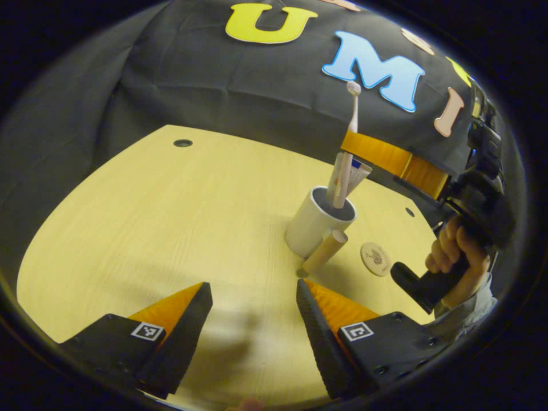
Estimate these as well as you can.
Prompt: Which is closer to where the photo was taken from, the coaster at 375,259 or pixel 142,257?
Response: Pretty sure it's pixel 142,257.

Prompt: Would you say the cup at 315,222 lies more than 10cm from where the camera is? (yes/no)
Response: Yes.

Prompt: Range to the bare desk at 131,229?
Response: It's 23.1cm away.

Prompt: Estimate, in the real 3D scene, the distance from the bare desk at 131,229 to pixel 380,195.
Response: Estimated: 80.7cm.

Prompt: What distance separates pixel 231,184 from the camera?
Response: Estimated at 40.3cm.

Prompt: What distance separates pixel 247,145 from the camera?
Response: Close to 61.4cm.

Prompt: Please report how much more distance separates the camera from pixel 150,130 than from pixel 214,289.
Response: About 41.8cm.

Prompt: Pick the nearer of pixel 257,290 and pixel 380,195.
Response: Pixel 257,290 is closer.

